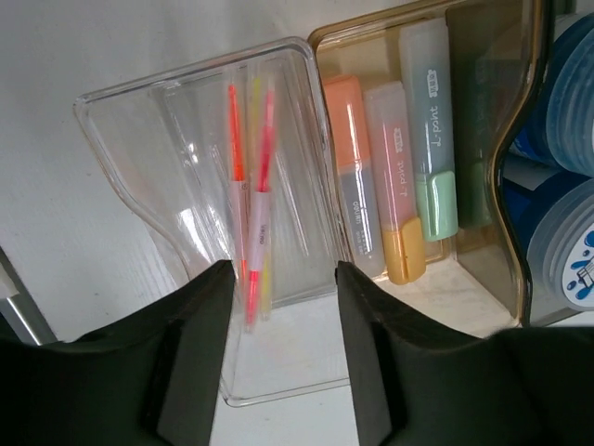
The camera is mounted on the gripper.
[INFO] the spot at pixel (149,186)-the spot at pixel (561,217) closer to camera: the spot at pixel (561,217)
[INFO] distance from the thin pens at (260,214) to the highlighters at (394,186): 3 in
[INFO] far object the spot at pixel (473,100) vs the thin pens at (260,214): the thin pens at (260,214)
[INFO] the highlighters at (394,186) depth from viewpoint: 8 in
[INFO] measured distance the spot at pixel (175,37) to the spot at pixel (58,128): 3 in
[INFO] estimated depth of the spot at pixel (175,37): 7 in
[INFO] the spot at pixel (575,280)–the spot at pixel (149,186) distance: 8 in
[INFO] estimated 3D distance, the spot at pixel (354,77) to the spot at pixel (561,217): 4 in
